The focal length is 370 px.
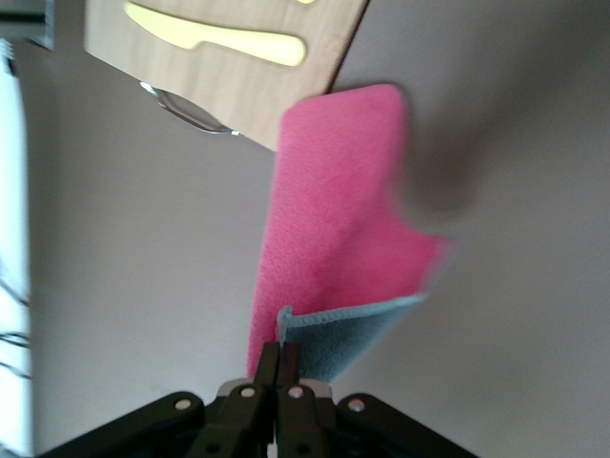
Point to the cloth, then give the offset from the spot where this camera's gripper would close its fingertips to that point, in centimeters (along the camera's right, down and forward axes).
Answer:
(334,211), offset (2.8, -7.2, 7.6)

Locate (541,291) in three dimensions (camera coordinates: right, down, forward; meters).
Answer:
(0.225, 0.059, 0.351)

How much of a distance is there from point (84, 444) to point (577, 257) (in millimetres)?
380

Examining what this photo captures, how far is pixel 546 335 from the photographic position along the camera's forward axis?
0.370 metres

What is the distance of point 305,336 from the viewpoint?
0.159 m

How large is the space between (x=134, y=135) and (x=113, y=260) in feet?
0.662

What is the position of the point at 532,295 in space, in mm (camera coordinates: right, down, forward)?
(219, 63, 356)

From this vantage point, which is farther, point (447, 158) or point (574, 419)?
point (574, 419)

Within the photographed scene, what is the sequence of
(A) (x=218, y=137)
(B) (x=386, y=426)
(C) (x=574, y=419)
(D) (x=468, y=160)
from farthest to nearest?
(C) (x=574, y=419) → (A) (x=218, y=137) → (D) (x=468, y=160) → (B) (x=386, y=426)

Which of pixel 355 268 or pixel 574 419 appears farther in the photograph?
pixel 574 419

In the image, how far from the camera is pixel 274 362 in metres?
0.140

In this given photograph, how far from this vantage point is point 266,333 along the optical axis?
168mm

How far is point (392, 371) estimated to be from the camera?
45.6 cm

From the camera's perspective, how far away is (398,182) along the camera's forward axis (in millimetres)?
345

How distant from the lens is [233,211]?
0.417m

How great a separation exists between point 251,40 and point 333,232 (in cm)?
18.9

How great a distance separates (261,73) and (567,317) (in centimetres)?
36.9

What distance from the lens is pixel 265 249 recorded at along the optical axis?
201mm
